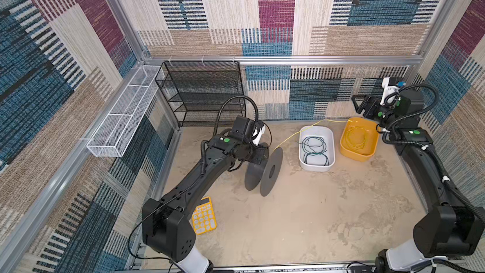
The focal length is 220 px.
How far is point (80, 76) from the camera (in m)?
0.652
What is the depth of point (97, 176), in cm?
70.5
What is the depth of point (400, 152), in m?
0.596
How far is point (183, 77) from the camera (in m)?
1.049
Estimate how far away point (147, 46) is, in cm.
92.3
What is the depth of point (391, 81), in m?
0.700
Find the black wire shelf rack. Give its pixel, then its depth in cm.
(199, 94), 112.3 cm
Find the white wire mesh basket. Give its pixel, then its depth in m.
(115, 135), 0.718 m
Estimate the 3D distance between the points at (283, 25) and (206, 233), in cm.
86.8
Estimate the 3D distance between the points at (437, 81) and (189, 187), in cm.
101.1
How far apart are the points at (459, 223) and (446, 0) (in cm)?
81.3
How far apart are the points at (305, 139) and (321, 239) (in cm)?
48.9
